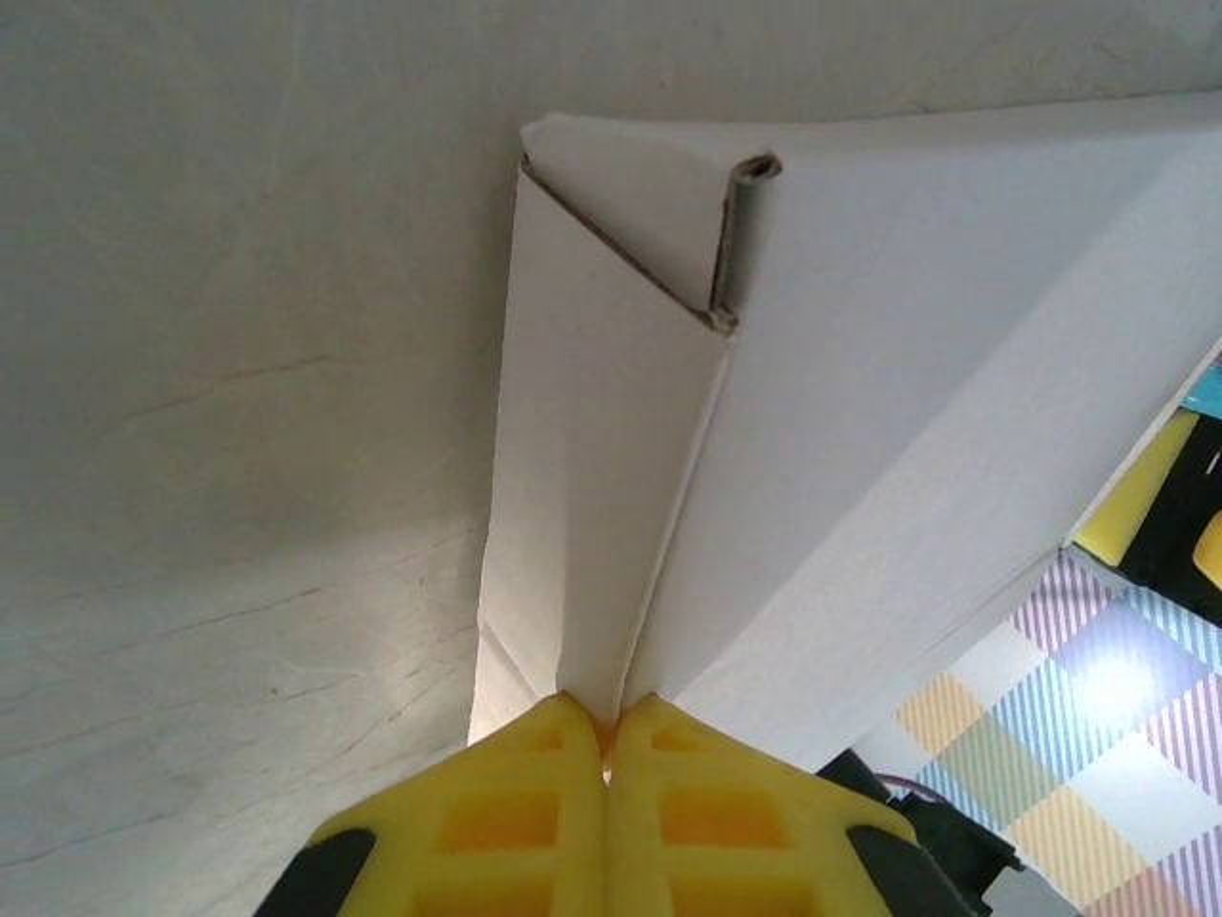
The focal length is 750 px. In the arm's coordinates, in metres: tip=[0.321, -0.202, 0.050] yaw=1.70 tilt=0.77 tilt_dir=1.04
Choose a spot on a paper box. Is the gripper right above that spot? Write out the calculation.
Paper box: pixel (829, 373)
Going straight down, the gripper lands at: (530, 648)
Offset right in the image ~ 0.031 m
Offset up in the image ~ 0.042 m
Image right, in the arm's axes = (cos(yaw), sin(yaw)) = (cos(1.70), sin(1.70)) = (-0.129, 0.992)
Image up, in the arm's axes = (-sin(yaw), cos(yaw)) = (-0.992, -0.129)
Move = offset right * image right + offset up * image up = 0.031 * (-0.129, 0.992) + 0.042 * (-0.992, -0.129) = (-0.046, 0.025) m
Goal = tip + move = (0.321, -0.202) + (-0.046, 0.025) = (0.275, -0.177) m
Distance to move = sqrt((-0.046)**2 + 0.025**2) = 0.052 m
Lined up (within 0.02 m)? 0.052 >= 0.02, so no
